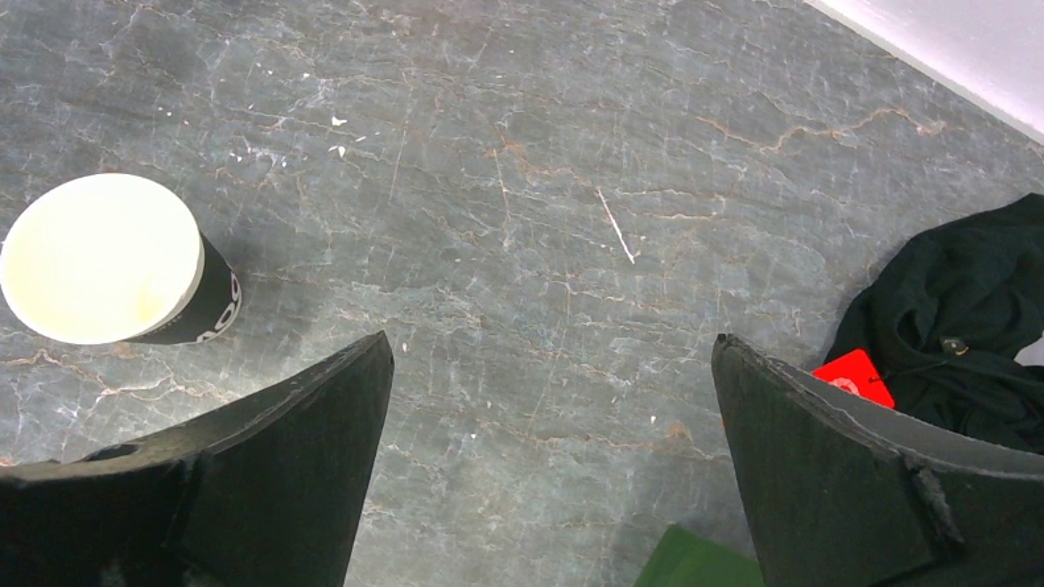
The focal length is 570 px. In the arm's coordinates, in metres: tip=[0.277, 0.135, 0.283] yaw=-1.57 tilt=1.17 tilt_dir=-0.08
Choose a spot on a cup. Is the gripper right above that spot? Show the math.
Cup: pixel (114, 272)
Where the gripper would land: (483, 407)
Error right in the picture ≈ -0.195 m
Error up in the picture ≈ 0.059 m
Picture right, in the arm's axes = (cos(yaw), sin(yaw)) = (cos(-1.57), sin(-1.57)) = (0.001, -1.000)
Picture up, in the arm's axes = (-sin(yaw), cos(yaw)) = (1.000, 0.001)
Move = error right * picture right + error up * picture up = -0.195 * (0.001, -1.000) + 0.059 * (1.000, 0.001) = (0.059, 0.195) m
Target = tip + move = (0.277, 0.135) + (0.059, 0.195) = (0.336, 0.330) m
Distance to move = sqrt(0.059^2 + 0.195^2) = 0.204 m
Lined up (within 0.02 m)? 0.204 >= 0.02, so no
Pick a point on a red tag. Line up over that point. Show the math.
Red tag: pixel (849, 372)
Where the gripper would land: (483, 407)
Error right in the picture ≈ 0.276 m
Error up in the picture ≈ 0.027 m
Picture right, in the arm's axes = (cos(yaw), sin(yaw)) = (cos(-1.57), sin(-1.57)) = (0.001, -1.000)
Picture up, in the arm's axes = (-sin(yaw), cos(yaw)) = (1.000, 0.001)
Move = error right * picture right + error up * picture up = 0.276 * (0.001, -1.000) + 0.027 * (1.000, 0.001) = (0.027, -0.276) m
Target = tip + move = (0.277, 0.135) + (0.027, -0.276) = (0.304, -0.141) m
Distance to move = sqrt(0.027^2 + (-0.276)^2) = 0.277 m
Lined up to begin with (within 0.02 m)? 0.277 >= 0.02, so no
